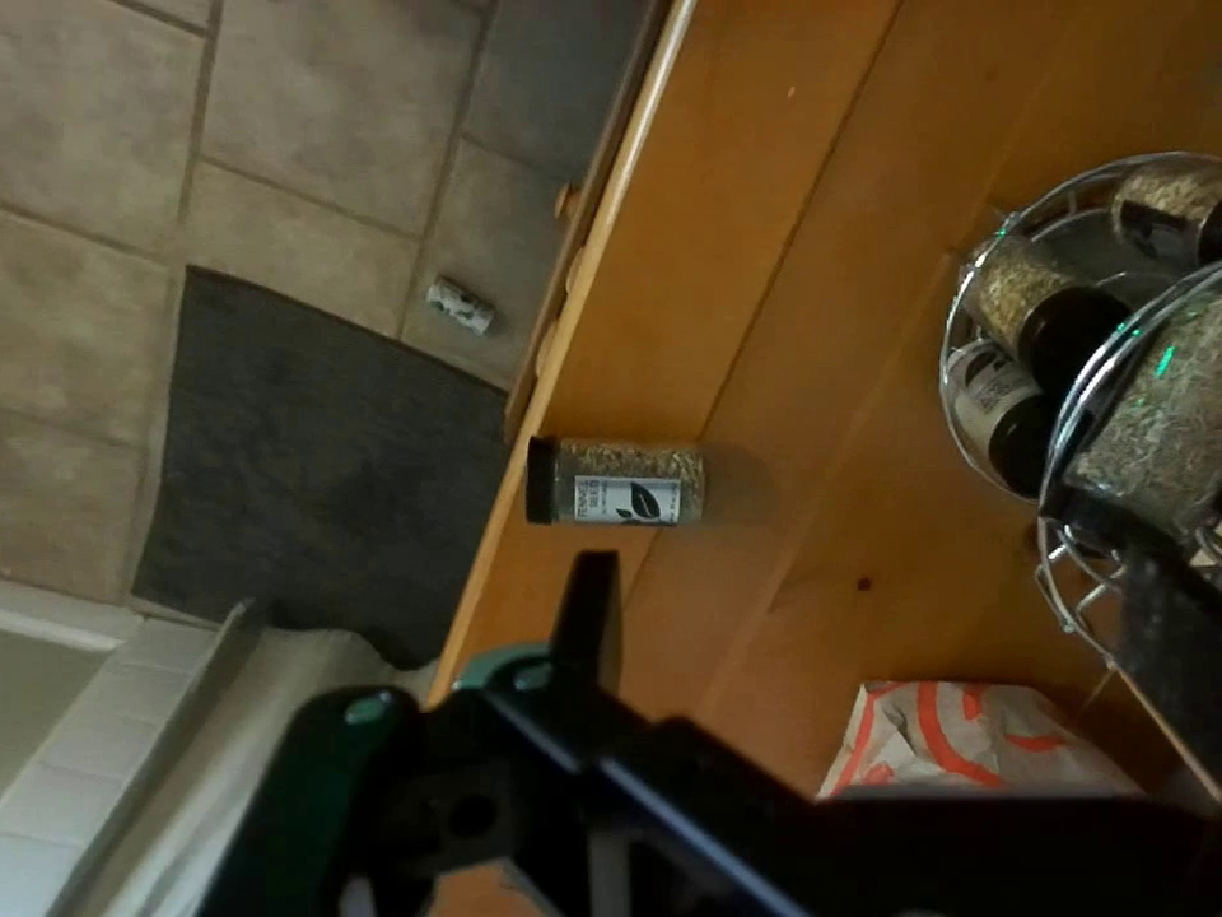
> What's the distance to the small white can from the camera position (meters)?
Approximately 1.357 m
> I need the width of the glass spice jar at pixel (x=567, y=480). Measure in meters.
Approximately 0.041 m
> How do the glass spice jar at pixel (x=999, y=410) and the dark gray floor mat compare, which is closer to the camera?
The glass spice jar
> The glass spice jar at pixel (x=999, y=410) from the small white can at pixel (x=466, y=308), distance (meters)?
Approximately 1.088 m
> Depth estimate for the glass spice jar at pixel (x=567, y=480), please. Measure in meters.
Approximately 0.456 m
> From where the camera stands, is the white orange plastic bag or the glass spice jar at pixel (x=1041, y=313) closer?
The glass spice jar
